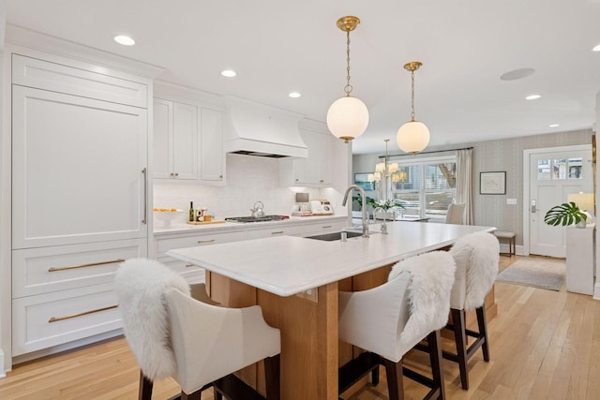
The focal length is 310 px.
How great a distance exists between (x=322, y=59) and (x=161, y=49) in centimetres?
130

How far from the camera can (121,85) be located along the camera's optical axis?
8.71ft

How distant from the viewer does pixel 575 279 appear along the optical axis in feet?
12.8

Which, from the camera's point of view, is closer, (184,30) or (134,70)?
(184,30)

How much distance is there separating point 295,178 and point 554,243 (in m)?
5.20

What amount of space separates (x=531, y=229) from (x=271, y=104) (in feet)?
18.6

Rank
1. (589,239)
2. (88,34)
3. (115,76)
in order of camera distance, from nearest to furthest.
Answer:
(88,34), (115,76), (589,239)

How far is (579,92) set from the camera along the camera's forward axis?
11.7 ft

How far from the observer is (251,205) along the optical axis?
4367 mm

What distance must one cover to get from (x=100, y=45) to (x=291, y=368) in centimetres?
265

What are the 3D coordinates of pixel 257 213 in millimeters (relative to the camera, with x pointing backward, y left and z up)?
(-4191, 577, -178)

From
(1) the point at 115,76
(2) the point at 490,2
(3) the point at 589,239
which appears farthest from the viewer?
(3) the point at 589,239

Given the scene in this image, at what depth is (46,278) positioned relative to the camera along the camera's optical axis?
2.32m

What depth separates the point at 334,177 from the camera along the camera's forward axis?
16.9 feet

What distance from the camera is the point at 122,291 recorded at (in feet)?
3.82

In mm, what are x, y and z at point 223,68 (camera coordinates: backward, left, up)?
(-2855, 704, 1209)

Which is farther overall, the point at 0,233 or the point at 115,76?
the point at 115,76

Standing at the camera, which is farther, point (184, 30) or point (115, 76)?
point (115, 76)

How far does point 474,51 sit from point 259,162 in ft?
9.41

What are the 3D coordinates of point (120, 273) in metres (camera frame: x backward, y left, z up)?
(-1.20, 0.69, -0.28)

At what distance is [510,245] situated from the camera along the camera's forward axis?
239 inches

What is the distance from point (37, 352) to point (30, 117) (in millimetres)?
1764

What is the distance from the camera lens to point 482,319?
7.36ft
